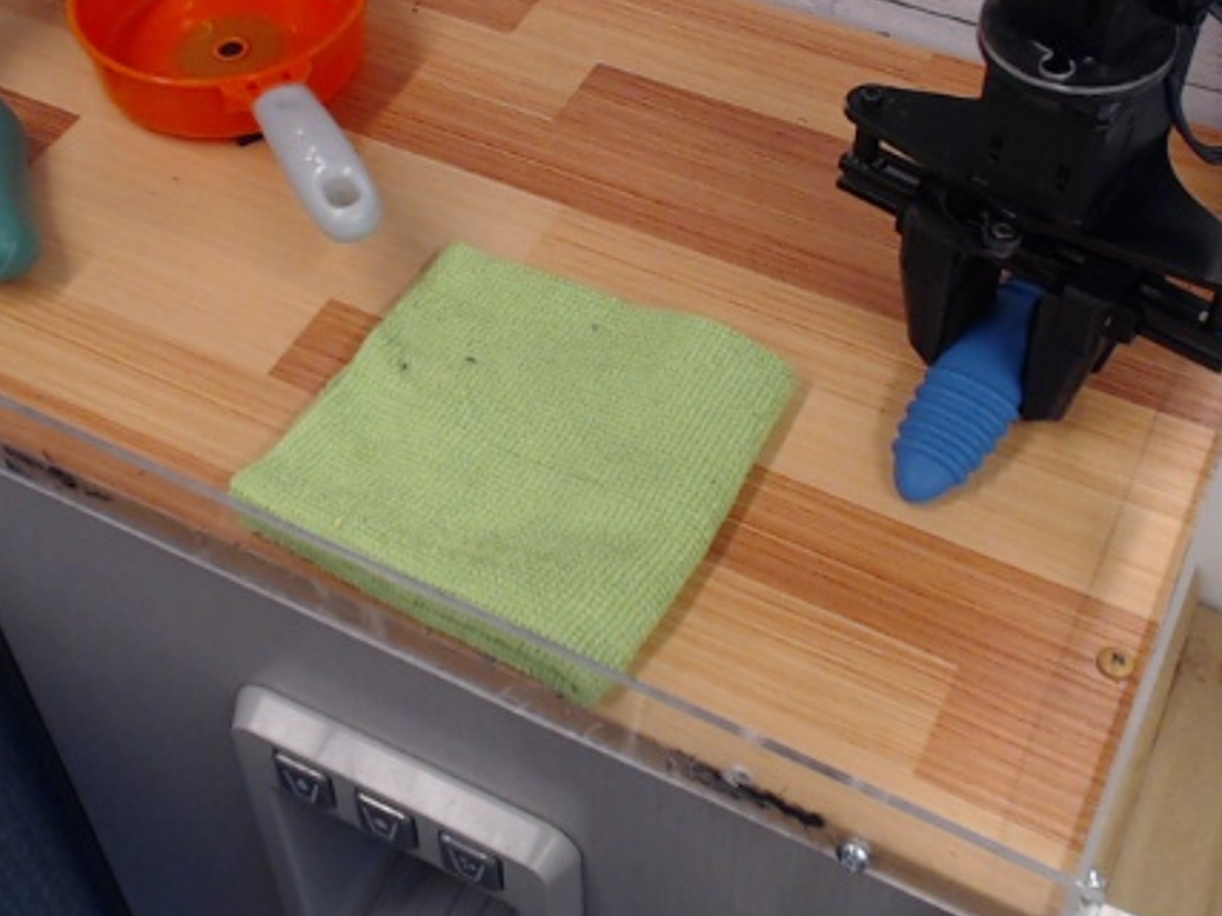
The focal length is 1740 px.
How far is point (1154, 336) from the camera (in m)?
0.39
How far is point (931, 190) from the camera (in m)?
0.41
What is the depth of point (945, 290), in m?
0.42
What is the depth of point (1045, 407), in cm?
42.1
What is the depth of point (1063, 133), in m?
0.37
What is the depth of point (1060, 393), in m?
0.41
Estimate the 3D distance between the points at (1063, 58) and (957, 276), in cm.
8.0
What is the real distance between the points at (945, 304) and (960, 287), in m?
0.007
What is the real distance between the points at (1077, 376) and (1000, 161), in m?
0.06
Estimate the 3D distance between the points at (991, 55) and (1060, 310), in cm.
7.0
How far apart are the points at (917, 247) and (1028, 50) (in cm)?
7.1
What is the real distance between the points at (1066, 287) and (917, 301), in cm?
4.2
